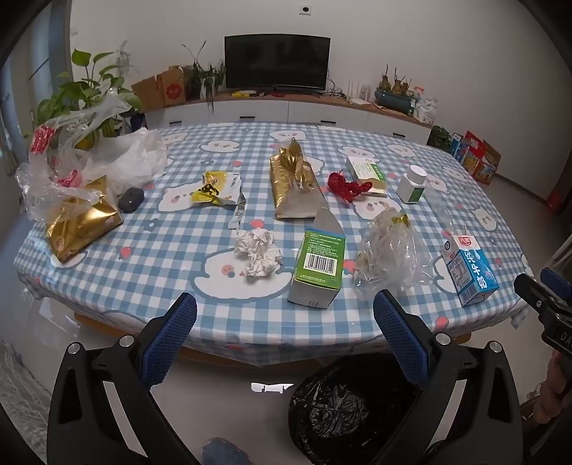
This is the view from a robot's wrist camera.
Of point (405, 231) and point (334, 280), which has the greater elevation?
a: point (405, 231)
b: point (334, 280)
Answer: a
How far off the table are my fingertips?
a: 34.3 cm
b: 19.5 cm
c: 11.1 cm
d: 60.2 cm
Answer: c
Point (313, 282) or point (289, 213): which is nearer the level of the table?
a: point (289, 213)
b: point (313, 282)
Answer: a
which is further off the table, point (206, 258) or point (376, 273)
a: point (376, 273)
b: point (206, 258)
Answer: a
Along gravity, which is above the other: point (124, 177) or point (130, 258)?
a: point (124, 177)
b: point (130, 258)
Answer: a
